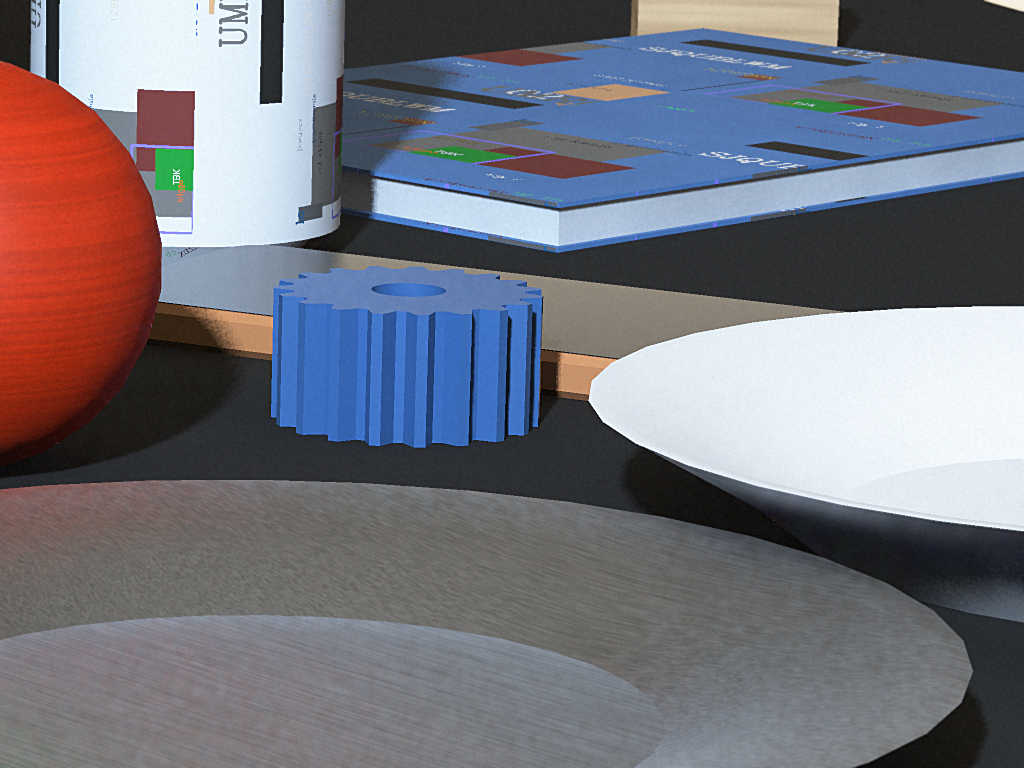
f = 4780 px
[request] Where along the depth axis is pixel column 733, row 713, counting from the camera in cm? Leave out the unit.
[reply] 61.3
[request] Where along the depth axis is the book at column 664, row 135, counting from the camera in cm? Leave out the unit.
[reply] 108.7
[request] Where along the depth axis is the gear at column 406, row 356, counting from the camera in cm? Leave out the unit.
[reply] 80.1
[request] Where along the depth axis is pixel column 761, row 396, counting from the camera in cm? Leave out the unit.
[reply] 77.9
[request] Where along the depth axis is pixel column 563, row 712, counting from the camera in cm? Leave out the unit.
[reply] 62.6
